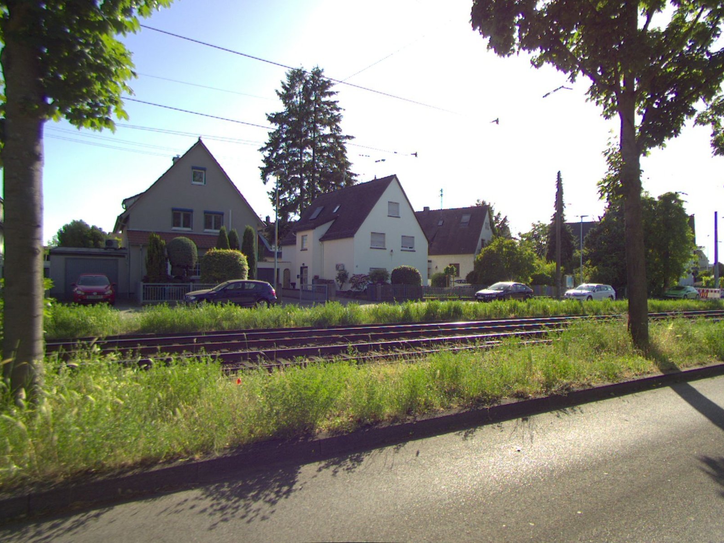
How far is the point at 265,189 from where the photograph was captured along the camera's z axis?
54208 millimetres

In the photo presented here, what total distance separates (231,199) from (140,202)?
5.48 meters

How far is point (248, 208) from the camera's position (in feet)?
99.5

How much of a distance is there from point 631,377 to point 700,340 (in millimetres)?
3712

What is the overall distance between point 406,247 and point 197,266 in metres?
17.5

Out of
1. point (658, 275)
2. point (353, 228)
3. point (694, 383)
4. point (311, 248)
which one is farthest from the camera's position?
point (658, 275)

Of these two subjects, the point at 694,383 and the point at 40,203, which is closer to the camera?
the point at 40,203

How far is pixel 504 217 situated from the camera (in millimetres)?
62188

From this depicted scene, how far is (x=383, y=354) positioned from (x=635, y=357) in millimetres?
4317

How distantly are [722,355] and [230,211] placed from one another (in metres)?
26.9

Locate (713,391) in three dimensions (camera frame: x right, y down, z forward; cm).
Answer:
(482, 158, 616)

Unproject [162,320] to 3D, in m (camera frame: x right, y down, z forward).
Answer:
(-5.34, 1.25, 11.82)

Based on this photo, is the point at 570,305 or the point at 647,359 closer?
the point at 647,359

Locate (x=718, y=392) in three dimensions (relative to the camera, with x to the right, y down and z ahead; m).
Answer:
(4.87, 1.58, 6.14)

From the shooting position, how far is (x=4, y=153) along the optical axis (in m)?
3.72

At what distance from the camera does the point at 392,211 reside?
3748 cm

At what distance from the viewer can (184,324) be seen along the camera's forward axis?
11.9 metres

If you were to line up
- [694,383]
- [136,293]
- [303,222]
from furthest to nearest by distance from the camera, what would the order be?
[303,222], [136,293], [694,383]

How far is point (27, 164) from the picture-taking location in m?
3.85

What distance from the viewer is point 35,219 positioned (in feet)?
13.0

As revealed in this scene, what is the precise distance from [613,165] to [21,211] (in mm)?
9766

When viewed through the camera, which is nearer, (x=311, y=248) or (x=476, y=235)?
(x=311, y=248)

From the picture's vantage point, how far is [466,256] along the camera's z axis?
49.2m
